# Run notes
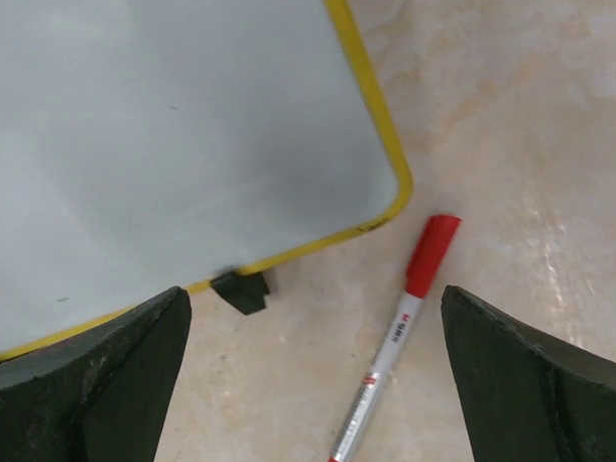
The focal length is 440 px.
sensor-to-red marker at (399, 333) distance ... 21.2 centimetres
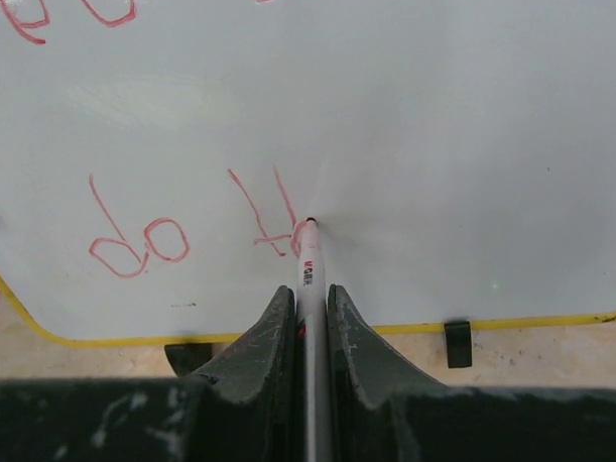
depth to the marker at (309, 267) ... 16.0 centimetres
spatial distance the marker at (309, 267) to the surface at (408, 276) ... 7.4 centimetres
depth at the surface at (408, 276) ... 21.4 centimetres
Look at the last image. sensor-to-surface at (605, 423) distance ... 3.1 centimetres
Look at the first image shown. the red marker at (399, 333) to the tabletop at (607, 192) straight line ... 11.6 centimetres
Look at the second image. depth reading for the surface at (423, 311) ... 22.5 centimetres
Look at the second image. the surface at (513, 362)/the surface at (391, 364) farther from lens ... the surface at (513, 362)
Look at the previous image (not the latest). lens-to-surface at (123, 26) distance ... 11.8 centimetres
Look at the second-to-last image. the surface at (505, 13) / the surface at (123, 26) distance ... 17.3 centimetres
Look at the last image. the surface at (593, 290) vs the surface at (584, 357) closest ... the surface at (593, 290)
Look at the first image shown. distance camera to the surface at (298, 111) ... 14.3 centimetres
